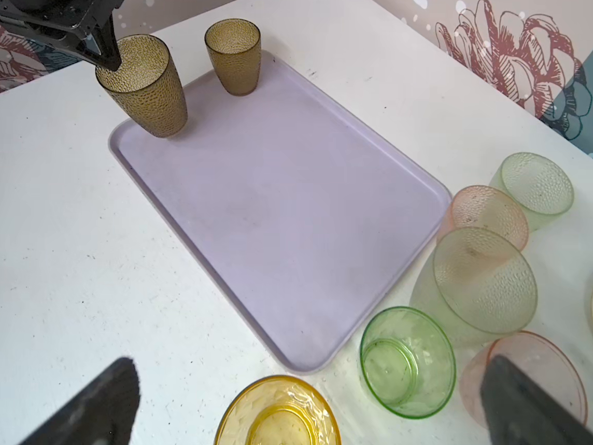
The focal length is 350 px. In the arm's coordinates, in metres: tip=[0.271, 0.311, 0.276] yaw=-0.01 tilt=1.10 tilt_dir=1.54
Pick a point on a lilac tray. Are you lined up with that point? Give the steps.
Lilac tray: pixel (304, 212)
Where the gripper would land, going straight down: (299, 423)
Gap right in the picture ≈ 0.004 m
Gap up in the picture ≈ 0.196 m
Picture right, in the arm's axes = (cos(yaw), sin(yaw)) = (cos(-0.01), sin(-0.01)) = (1.000, -0.010)
Picture up, in the arm's axes = (-sin(yaw), cos(yaw)) = (0.010, 1.000)
Move = gap right × picture right + gap up × picture up = 0.004 × (1.000, -0.010) + 0.196 × (0.010, 1.000) = (0.006, 0.196) m
Goal = tip + move = (0.271, 0.311) + (0.006, 0.196) = (0.277, 0.507) m
Length of the move = √(0.006² + 0.196²) = 0.196 m
Lined up (within 0.02 m)? 0.196 ≥ 0.02, so no
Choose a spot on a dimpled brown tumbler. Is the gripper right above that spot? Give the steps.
Dimpled brown tumbler: pixel (149, 60)
Where the gripper would land, going straight down: (299, 423)
Gap right in the picture ≈ -0.177 m
Gap up in the picture ≈ 0.323 m
Picture right, in the arm's axes = (cos(yaw), sin(yaw)) = (cos(-0.01), sin(-0.01)) = (1.000, -0.010)
Picture up, in the arm's axes = (-sin(yaw), cos(yaw)) = (0.010, 1.000)
Move = gap right × picture right + gap up × picture up = -0.177 × (1.000, -0.010) + 0.323 × (0.010, 1.000) = (-0.174, 0.325) m
Goal = tip + move = (0.271, 0.311) + (-0.174, 0.325) = (0.097, 0.636) m
Length of the move = √((-0.174)² + 0.325²) = 0.369 m
Lined up (within 0.02 m)? 0.369 ≥ 0.02, so no
